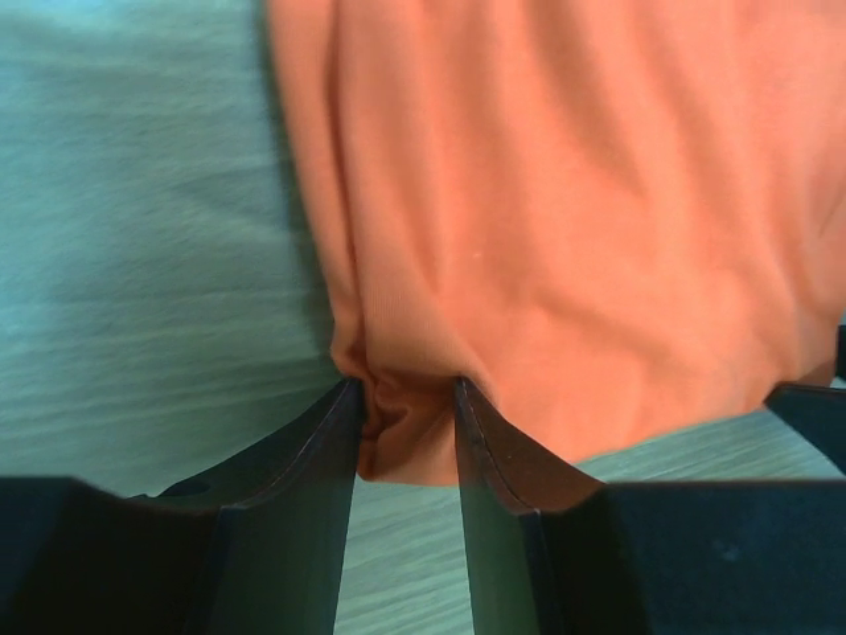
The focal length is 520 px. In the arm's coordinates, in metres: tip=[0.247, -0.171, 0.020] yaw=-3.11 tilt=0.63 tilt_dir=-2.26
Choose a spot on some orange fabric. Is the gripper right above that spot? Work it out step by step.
Orange fabric: pixel (576, 205)
Spot straight below the gripper: (402, 387)
Error right in the picture ≈ 0.056 m
Error up in the picture ≈ 0.048 m
Picture right, in the arm's axes = (cos(yaw), sin(yaw)) = (cos(-3.11), sin(-3.11)) = (-1.000, -0.032)
Picture up, in the arm's axes = (-sin(yaw), cos(yaw)) = (0.032, -1.000)
Move = error right * picture right + error up * picture up = 0.056 * (-1.000, -0.032) + 0.048 * (0.032, -1.000) = (-0.054, -0.050) m
Target = tip + move = (0.247, -0.171) + (-0.054, -0.050) = (0.193, -0.221) m
Length of the move = sqrt((-0.054)^2 + (-0.050)^2) = 0.074 m
Lined up (within 0.02 m)? 0.074 >= 0.02, so no
